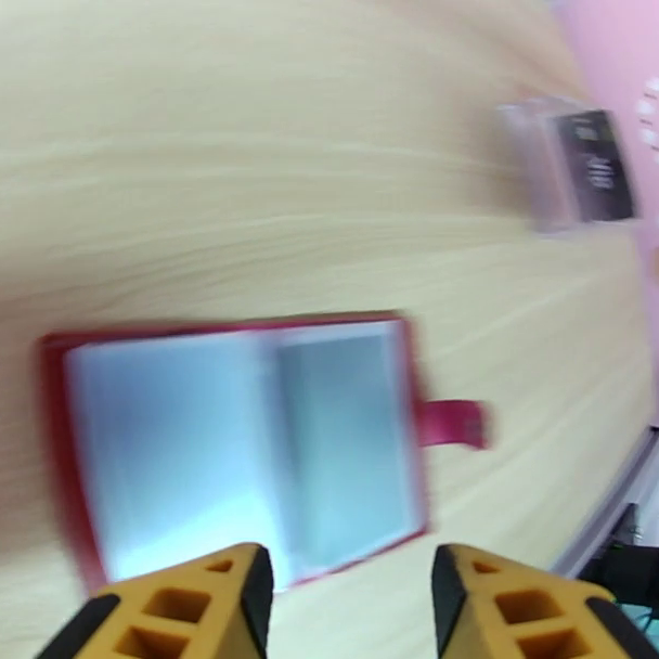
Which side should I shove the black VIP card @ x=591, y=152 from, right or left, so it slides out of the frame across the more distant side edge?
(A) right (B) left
A
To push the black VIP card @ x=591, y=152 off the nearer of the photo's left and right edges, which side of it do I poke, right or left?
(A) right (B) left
B
